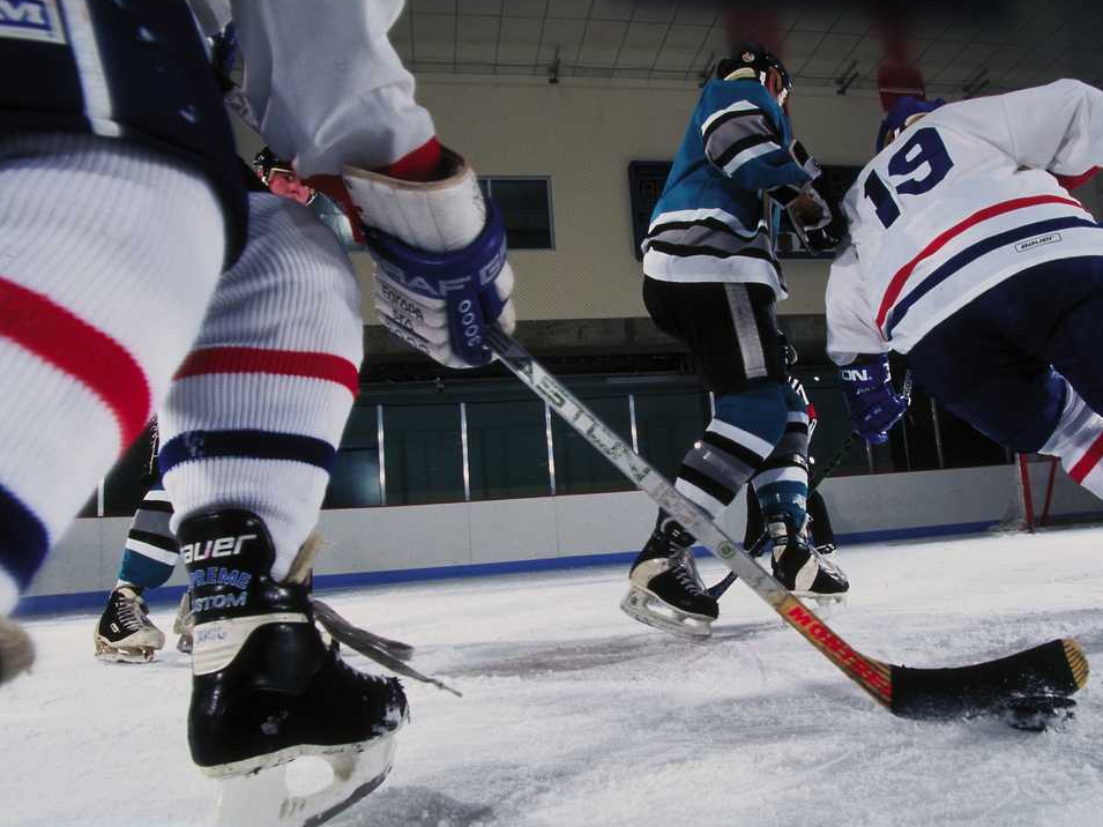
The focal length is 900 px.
Distance of the jersey sleeve near <1050, 127> from the lens? Use a full sentence. The jersey sleeve near <1050, 127> appears at a camera distance of 6.2 feet.
Distance of the stick shaft near <694, 519> from the lens? Use a full sentence. The stick shaft near <694, 519> appears at a camera distance of 5.1 feet.
Distance of the white hockey glove near <436, 262> from the lens? Use a full sentence. The white hockey glove near <436, 262> appears at a camera distance of 3.2 feet.
Distance of the hockey stick near <856, 664> from the lens? Use a full sentence. The hockey stick near <856, 664> appears at a camera distance of 4.3 feet.
Distance of pixel <36, 177> from the lens? Use a full sentence. Pixel <36, 177> appears at a camera distance of 1.9 feet.
